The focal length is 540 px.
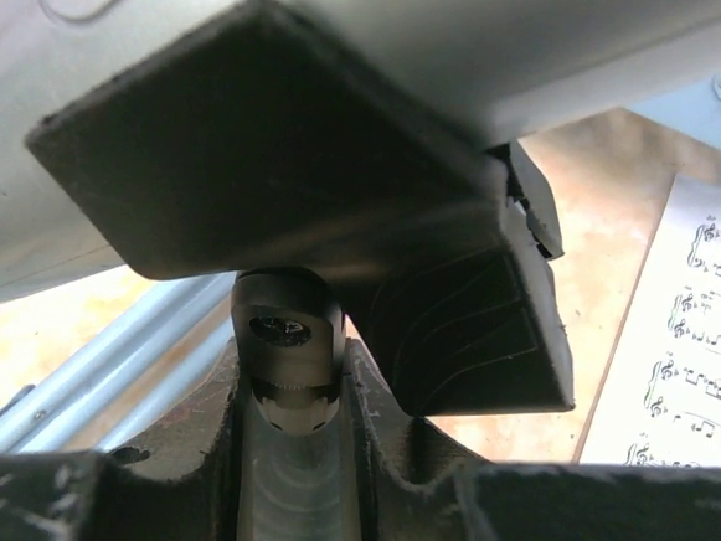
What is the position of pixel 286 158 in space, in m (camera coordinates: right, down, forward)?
(-0.009, -0.013, 0.061)

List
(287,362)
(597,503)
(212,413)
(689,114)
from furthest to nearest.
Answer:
(689,114), (287,362), (212,413), (597,503)

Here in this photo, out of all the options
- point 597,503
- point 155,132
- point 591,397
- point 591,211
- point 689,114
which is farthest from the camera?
point 591,211

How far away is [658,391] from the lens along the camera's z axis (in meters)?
0.270

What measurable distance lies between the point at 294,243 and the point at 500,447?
22.3 centimetres

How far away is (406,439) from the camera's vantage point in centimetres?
8.3

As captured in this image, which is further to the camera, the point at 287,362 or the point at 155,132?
the point at 287,362

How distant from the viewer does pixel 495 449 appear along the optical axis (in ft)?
0.853

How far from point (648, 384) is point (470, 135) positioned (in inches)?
10.06

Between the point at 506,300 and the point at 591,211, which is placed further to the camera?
the point at 591,211

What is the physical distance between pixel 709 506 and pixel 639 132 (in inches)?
14.07

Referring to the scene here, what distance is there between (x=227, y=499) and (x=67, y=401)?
0.584 feet

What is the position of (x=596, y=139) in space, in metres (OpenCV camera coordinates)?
(0.144, -0.080, 0.342)

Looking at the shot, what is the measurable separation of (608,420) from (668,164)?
16.3 cm

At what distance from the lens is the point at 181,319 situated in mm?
258

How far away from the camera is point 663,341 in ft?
0.922

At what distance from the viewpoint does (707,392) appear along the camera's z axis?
0.269m

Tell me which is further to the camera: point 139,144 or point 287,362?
point 287,362

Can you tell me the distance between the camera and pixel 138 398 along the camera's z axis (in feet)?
0.837

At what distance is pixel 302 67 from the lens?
0.054m

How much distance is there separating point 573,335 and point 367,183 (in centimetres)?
25.1

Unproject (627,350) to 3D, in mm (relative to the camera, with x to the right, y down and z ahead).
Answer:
(133, 40, 279)

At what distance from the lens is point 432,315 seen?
82 mm
